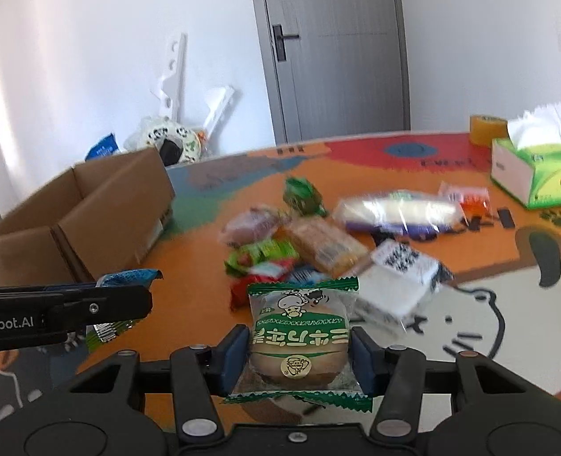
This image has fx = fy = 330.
Q: Need depth of the orange patterned desk seen at (x=509, y=244) from the camera. In centimetres, please. Return JSON.
A: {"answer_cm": 26.7}
Q: Estimate the distance that separates the orange patterned desk seen at (x=509, y=244) and the green tissue box seen at (x=545, y=173). In centimetres, please. Return JSON.
A: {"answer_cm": 11.5}
Q: Given the spot at (x=319, y=244) and the spot at (x=414, y=366), return the one closer to the camera. Return JSON.
A: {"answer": "spot at (x=414, y=366)"}
Q: Estimate depth: the spot at (x=164, y=303). In centimetres, please. Return JSON.
A: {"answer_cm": 27.9}
Q: Farther one, the spot at (x=313, y=9) or the green tissue box seen at (x=545, y=173)? Return JSON.
A: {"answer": "spot at (x=313, y=9)"}
Q: How far off is the spot at (x=39, y=190) from whoever took this picture in centimetres? Return JSON.
A: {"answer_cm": 34.7}
Q: Farther one, the spot at (x=342, y=378) or the spot at (x=281, y=61)? Return JSON.
A: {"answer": "spot at (x=281, y=61)"}
